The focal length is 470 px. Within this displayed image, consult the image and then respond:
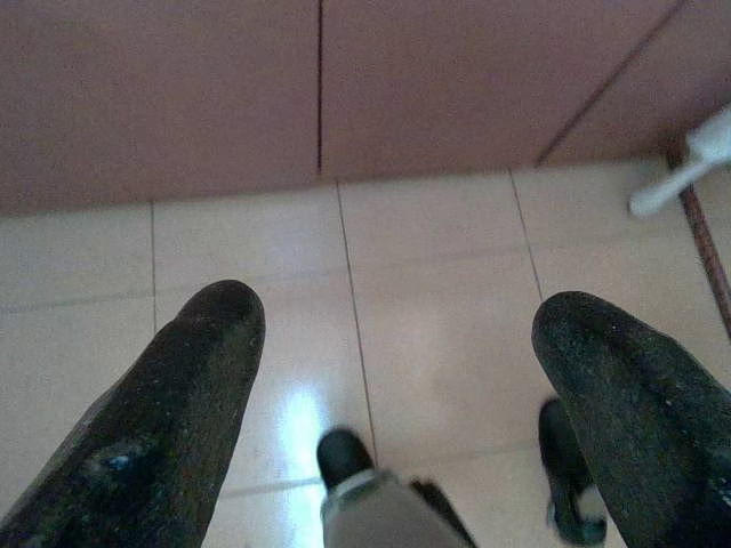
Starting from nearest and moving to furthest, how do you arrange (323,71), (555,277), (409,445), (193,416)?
1. (193,416)
2. (323,71)
3. (409,445)
4. (555,277)

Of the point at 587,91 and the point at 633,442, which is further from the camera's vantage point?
the point at 587,91

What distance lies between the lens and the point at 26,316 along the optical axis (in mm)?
662

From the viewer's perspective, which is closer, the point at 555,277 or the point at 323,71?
the point at 323,71

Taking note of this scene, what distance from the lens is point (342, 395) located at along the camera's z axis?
663 millimetres

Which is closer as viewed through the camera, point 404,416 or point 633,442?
point 633,442

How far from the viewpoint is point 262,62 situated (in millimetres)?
444

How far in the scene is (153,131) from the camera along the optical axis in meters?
0.519

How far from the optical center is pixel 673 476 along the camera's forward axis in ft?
0.203

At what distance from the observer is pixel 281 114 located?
52.3 cm

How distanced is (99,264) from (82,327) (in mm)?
95

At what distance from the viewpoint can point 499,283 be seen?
725mm

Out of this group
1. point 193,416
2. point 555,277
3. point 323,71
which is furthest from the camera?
point 555,277

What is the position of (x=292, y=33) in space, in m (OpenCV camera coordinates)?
(-0.068, -0.216, 0.415)

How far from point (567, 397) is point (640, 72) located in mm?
598

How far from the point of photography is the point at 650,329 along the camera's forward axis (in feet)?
0.255

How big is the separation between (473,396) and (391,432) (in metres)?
0.131

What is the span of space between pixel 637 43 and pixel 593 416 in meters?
0.562

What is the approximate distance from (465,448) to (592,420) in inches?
24.52

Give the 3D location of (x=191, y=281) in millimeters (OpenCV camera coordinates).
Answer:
(-266, 14, 692)

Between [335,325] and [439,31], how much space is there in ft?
1.372

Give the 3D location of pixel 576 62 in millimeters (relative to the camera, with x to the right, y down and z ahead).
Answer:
(232, -234, 511)

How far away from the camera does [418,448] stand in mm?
652
